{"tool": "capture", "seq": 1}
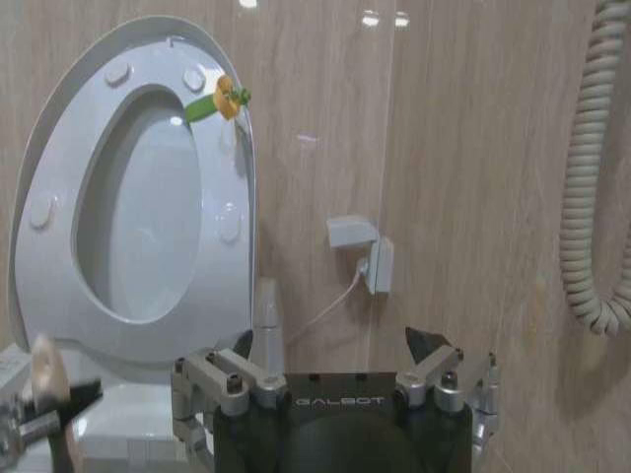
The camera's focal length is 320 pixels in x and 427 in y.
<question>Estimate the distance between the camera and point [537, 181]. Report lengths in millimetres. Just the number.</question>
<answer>320</answer>
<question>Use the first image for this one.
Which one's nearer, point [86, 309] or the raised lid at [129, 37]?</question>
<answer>point [86, 309]</answer>
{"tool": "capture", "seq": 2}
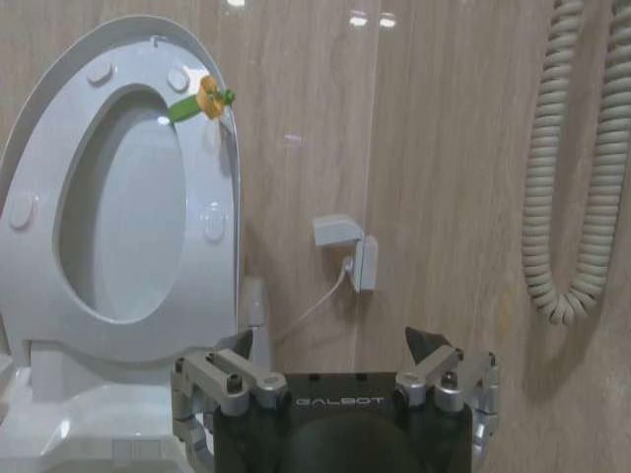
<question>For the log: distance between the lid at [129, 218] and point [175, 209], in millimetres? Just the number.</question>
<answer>85</answer>
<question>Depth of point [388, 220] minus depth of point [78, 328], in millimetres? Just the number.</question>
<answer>228</answer>
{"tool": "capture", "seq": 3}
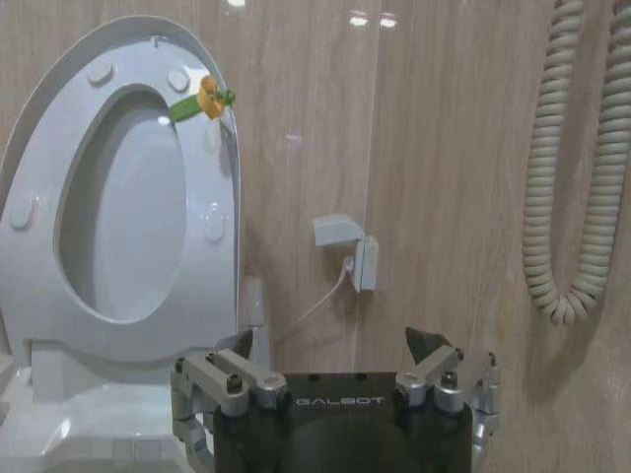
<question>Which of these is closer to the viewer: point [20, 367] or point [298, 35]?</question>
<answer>point [20, 367]</answer>
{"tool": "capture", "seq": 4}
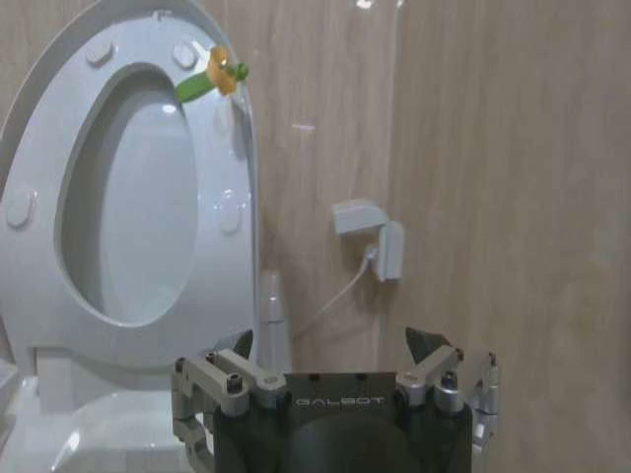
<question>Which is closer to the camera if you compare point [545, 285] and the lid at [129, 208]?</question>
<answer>point [545, 285]</answer>
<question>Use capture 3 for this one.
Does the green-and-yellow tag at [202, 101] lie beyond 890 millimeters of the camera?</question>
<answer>nope</answer>
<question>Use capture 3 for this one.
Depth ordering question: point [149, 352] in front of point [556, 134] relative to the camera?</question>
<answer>nope</answer>
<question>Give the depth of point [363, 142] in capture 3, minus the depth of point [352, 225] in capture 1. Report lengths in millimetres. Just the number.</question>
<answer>154</answer>
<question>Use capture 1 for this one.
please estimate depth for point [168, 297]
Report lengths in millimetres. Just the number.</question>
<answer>586</answer>
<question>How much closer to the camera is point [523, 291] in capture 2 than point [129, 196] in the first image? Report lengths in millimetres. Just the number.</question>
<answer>275</answer>
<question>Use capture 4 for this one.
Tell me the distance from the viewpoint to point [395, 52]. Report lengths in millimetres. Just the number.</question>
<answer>861</answer>
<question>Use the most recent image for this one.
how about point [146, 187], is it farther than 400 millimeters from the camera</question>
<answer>yep</answer>
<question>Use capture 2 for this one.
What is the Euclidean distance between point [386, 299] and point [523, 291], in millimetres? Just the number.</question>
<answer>423</answer>
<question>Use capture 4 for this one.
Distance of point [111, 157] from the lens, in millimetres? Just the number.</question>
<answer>532</answer>
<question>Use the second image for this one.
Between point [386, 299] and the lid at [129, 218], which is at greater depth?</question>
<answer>point [386, 299]</answer>
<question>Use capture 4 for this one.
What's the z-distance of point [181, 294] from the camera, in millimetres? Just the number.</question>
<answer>482</answer>
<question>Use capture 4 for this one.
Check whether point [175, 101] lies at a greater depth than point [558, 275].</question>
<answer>yep</answer>
